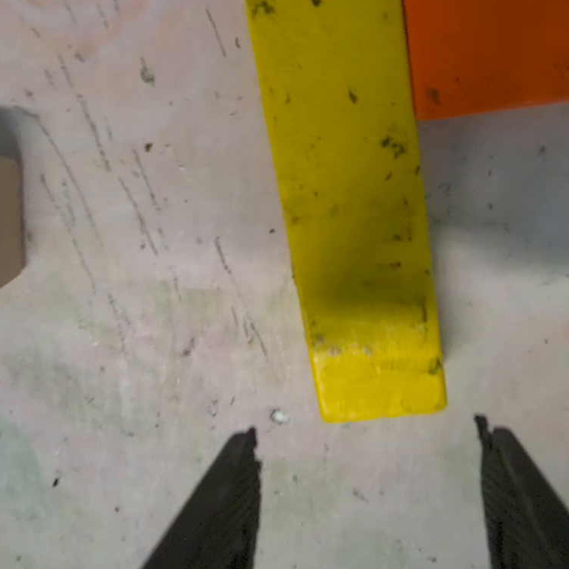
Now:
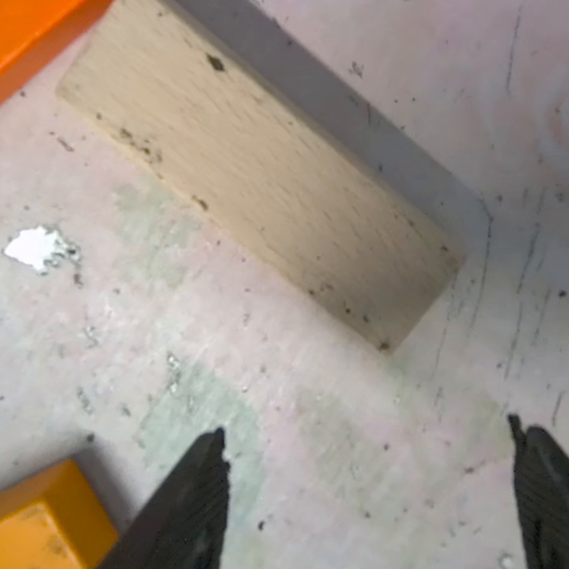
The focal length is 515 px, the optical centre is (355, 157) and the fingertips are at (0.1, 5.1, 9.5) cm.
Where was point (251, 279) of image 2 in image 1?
out of view
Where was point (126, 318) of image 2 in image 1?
out of view
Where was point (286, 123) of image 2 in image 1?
out of view
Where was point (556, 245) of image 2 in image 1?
[109, 105]
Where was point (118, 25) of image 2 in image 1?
out of view
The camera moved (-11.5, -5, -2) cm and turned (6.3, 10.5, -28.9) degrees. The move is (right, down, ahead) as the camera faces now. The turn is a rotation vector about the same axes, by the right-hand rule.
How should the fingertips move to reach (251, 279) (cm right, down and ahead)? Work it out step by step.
In image 1: out of view, so can't triangulate
Depth by eye ≈ 12.6 cm
Right of the camera ≈ -2.6 cm
Down from the camera ≈ 2.8 cm
Offset = (right, down, depth) - fingertips = (-2.6, 2.8, 12.6) - (0.1, 5.1, 9.5) = (-2.7, -2.3, 3.1) cm
Between the fingers? no
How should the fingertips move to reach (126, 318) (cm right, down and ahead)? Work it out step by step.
In image 1: out of view, so can't triangulate
Depth by eye ≈ 12.7 cm
Right of the camera ≈ -5.7 cm
Down from the camera ≈ 3.7 cm
Offset = (right, down, depth) - fingertips = (-5.7, 3.7, 12.7) - (0.1, 5.1, 9.5) = (-5.8, -1.4, 3.2) cm
Between the fingers? no
